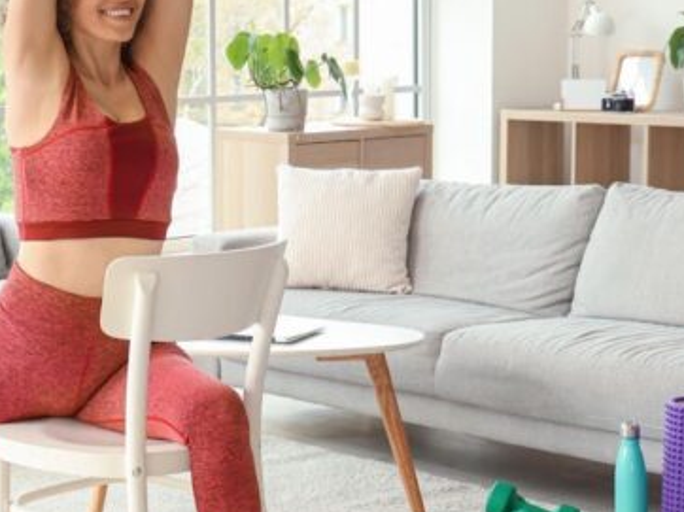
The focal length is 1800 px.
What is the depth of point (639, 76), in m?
8.078
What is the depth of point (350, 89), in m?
7.932
